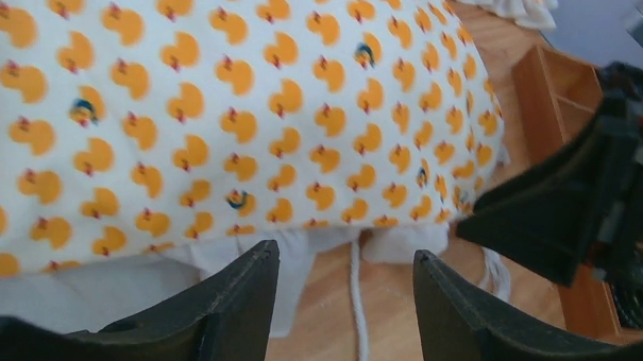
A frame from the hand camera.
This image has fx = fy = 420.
The side offset from the fingertips to the fabric at (206, 92) works out to 6.1 cm to the left.
The remaining forward travel before the fingers are even with the fabric at (206, 92) is 6.8 cm.
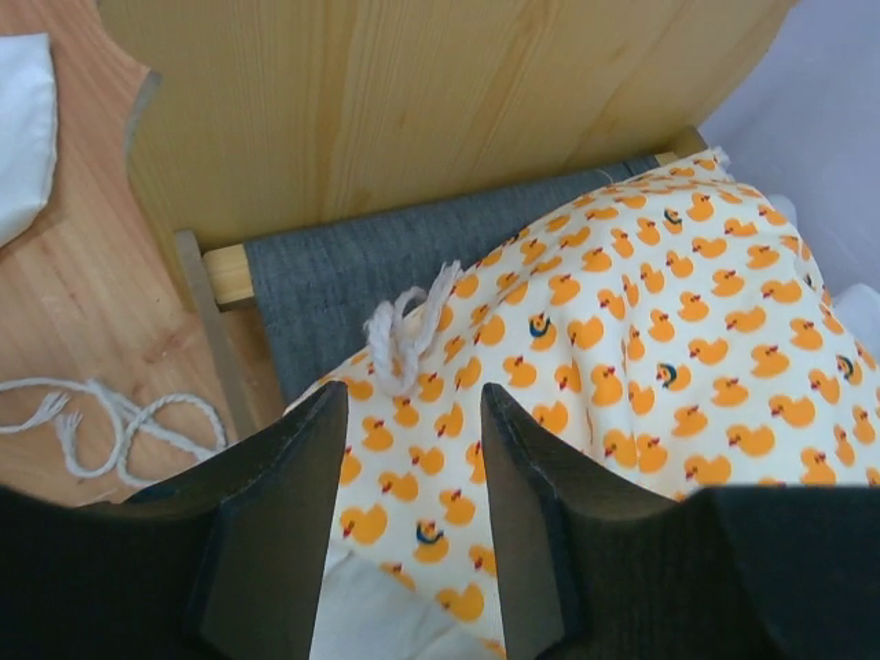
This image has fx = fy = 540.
The side offset from the fingertips to the duck fabric at (655, 316) works out to 10.9 cm to the right.
The remaining forward travel before the fingers are even with the headboard at (297, 113) is 13.6 cm.
